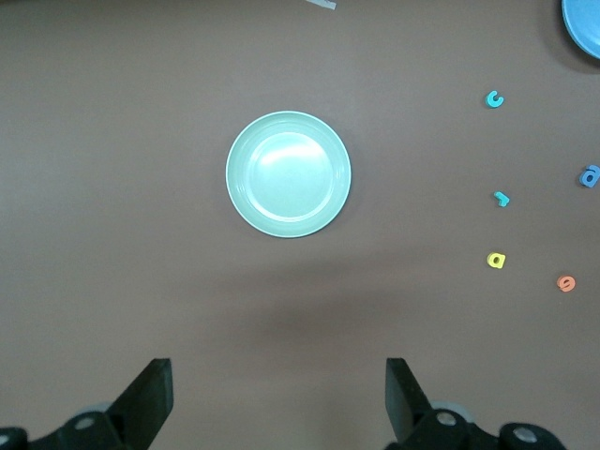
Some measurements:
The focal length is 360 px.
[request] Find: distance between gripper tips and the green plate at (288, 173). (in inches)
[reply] About 18 inches.
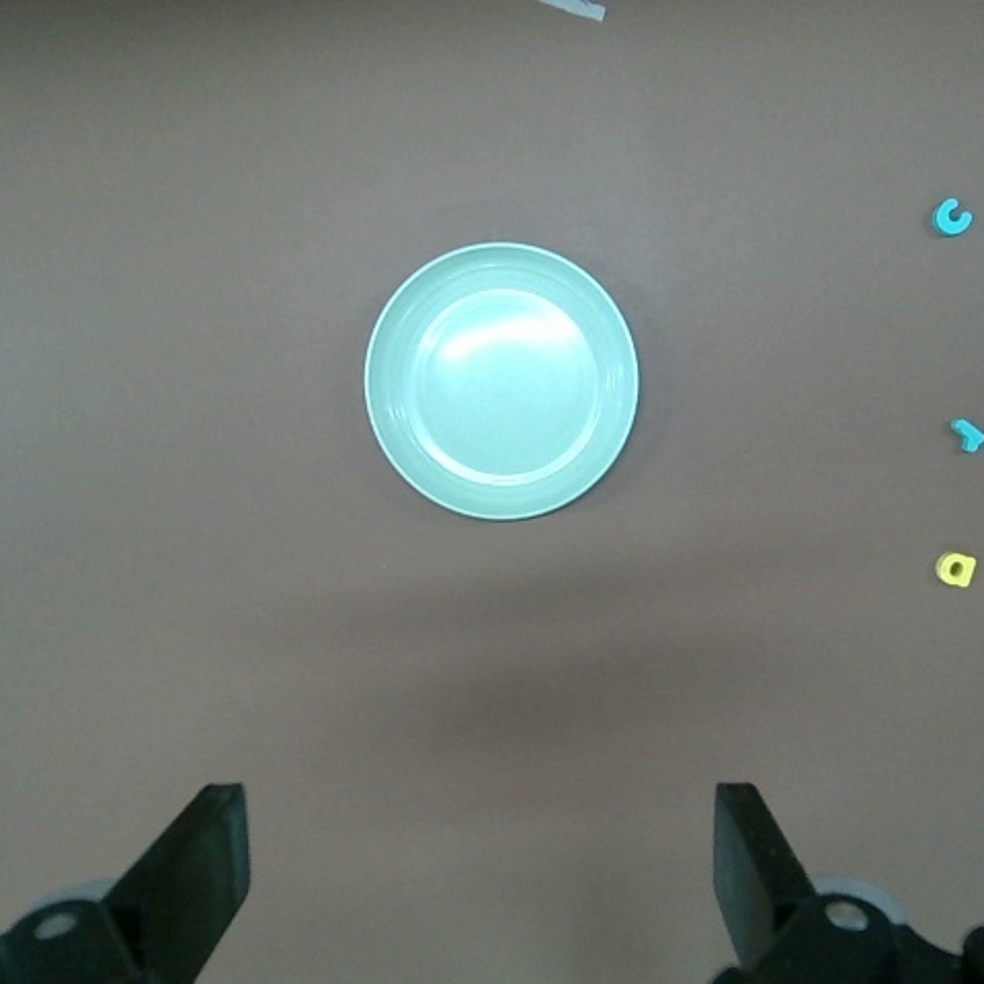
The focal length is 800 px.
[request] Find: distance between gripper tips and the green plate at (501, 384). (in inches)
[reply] About 18 inches.
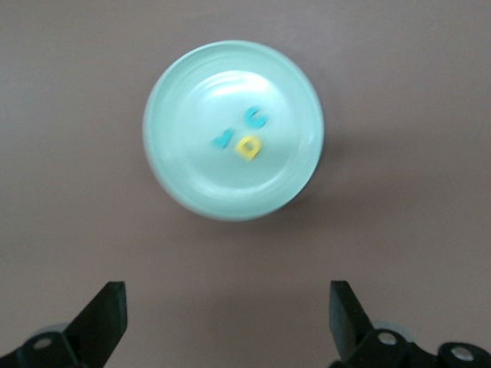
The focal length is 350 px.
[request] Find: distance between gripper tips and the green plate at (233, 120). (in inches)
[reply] About 10 inches.
